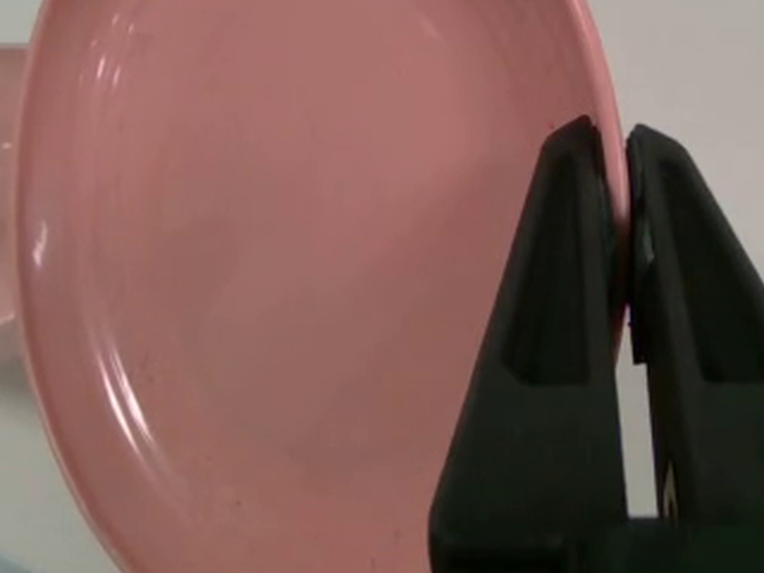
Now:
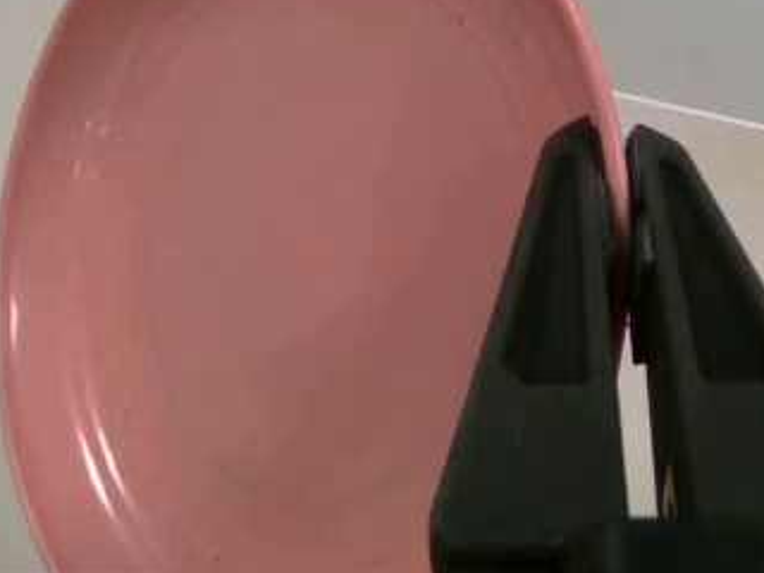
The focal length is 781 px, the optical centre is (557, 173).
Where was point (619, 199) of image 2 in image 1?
on the gripper
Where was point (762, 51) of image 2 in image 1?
out of view
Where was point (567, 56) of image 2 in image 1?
moved
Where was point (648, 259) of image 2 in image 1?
on the gripper
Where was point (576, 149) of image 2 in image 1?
on the gripper
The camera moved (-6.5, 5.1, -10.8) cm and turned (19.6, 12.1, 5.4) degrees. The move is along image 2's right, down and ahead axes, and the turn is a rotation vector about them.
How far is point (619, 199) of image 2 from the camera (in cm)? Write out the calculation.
In image 1: it moves with the camera, so can't triangulate
Depth ≈ 10.8 cm
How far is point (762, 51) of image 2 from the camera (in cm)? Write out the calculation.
In image 1: out of view, so can't triangulate
Depth ≈ 71.4 cm
